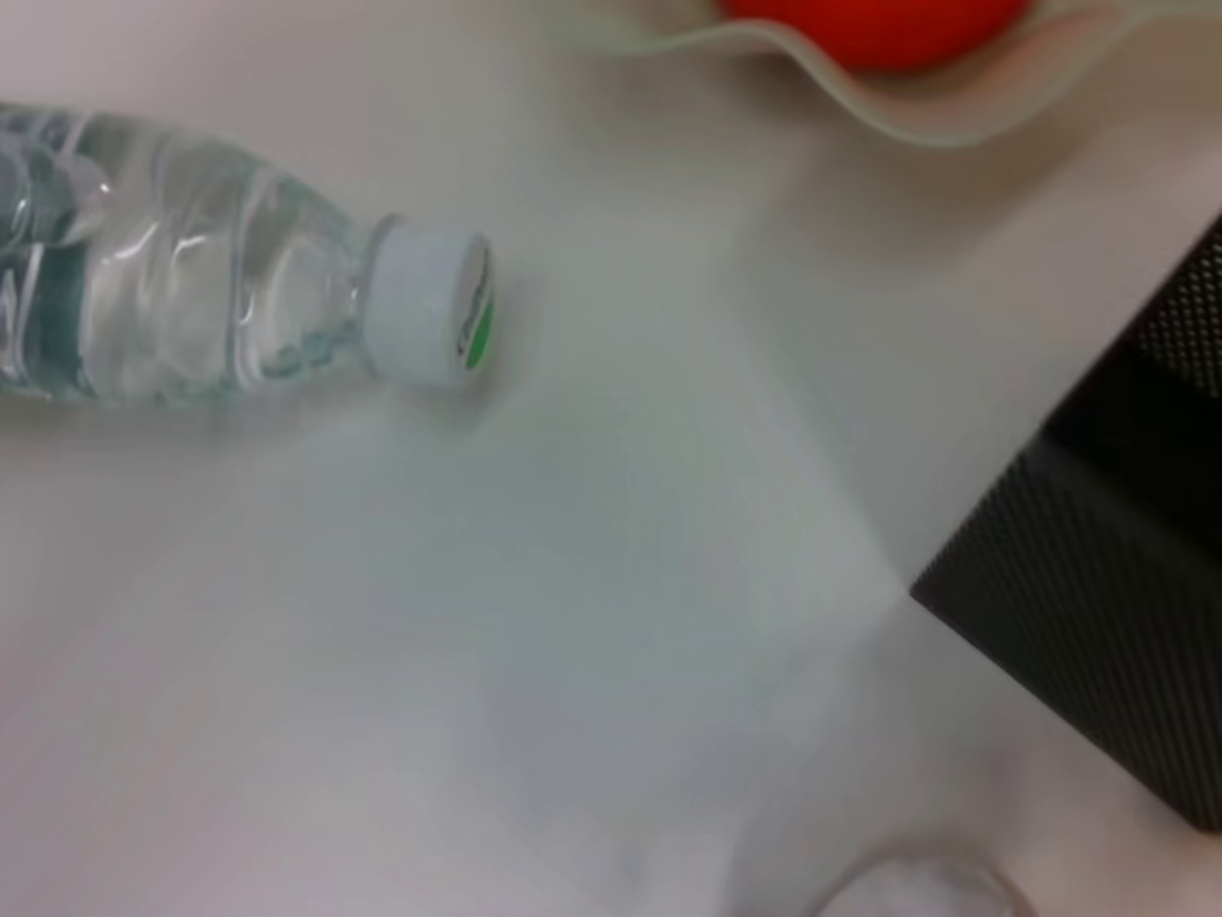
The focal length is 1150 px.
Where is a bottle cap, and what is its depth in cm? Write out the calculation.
Pixel: (430, 285)
Opposite edges: (416, 383), (441, 230)
Apparent size = √((441 − 416)² + (383 − 230)²) = 155 px
True size ≈ 3.1 cm
Distance from the camera = focal length × true size / apparent size = 1150 × 3.1 / 155 = 23.0 cm
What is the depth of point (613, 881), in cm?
23.0
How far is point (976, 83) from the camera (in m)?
0.261
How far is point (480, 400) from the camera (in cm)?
26.2
